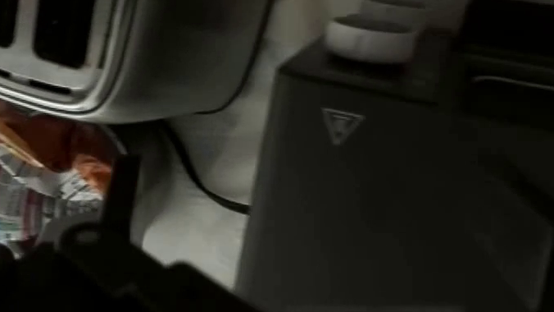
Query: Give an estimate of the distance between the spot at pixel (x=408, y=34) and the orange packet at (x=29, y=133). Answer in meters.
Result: Roughly 0.263 meters
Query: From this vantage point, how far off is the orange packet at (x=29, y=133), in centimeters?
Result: Roughly 39.9 centimeters
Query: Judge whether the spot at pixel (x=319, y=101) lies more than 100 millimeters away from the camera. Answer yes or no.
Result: Yes
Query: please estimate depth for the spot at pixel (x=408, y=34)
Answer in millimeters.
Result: Roughly 279 millimeters
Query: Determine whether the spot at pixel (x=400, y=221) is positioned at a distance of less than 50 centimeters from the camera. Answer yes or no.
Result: Yes
